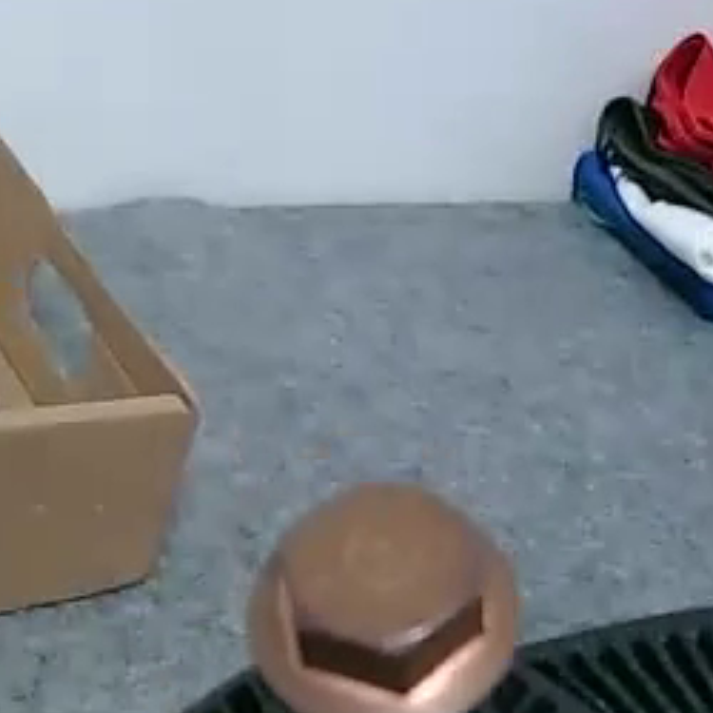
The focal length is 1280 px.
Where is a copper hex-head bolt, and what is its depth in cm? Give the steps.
Location: (383, 617)
Edge pixels: (292, 708), (475, 525)
Apparent size = sqrt((475 - 292)**2 + (708 - 525)**2) = 259 px
Physical size ~ 1.9 cm
Depth = focal length * physical size / apparent size = 1280 * 1.9 / 259 = 9.4 cm
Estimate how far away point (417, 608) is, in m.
0.09
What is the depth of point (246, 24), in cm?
57.2
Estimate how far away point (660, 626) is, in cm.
14.8
